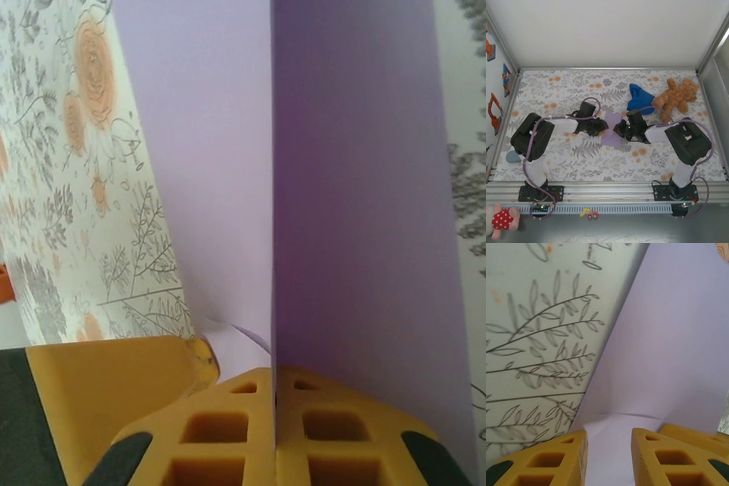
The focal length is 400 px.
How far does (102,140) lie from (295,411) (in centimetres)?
14.7

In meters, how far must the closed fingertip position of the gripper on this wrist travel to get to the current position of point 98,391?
0.043

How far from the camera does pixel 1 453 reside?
0.094 metres

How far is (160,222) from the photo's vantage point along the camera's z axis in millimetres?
149

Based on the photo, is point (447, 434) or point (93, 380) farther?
point (93, 380)

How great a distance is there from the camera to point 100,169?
0.185m

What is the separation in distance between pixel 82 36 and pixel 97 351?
0.131 metres

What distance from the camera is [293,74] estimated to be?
0.268 ft

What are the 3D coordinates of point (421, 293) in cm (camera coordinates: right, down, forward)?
(3.2, 0.9, 6.9)

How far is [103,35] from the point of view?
150 mm

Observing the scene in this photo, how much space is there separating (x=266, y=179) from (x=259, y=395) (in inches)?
1.97

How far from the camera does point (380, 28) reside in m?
0.065

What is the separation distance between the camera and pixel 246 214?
0.107m

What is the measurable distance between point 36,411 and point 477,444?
0.093m

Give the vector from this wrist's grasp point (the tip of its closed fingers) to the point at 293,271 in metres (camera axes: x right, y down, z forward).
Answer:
(0.004, -0.027, 0.002)

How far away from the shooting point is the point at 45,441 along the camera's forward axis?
0.093m

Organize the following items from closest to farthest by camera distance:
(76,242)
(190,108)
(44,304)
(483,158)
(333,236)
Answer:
(483,158) < (333,236) < (190,108) < (76,242) < (44,304)

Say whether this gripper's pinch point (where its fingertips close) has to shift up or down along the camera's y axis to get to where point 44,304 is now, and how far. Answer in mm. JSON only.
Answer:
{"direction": "down", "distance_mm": 25}

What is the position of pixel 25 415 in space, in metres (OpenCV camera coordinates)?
(-0.050, 0.040, 0.095)

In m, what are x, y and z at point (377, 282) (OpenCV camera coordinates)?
(0.026, 0.008, 0.076)

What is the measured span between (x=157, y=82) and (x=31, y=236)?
28.3 cm

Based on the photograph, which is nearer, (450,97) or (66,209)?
(450,97)

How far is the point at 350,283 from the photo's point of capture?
0.269ft

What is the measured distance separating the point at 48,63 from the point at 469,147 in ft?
0.713

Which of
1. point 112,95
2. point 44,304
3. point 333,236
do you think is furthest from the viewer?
point 44,304

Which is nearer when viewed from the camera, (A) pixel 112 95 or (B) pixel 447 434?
(B) pixel 447 434

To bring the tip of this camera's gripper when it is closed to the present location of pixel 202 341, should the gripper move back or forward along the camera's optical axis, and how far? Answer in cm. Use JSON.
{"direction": "forward", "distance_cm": 4.8}
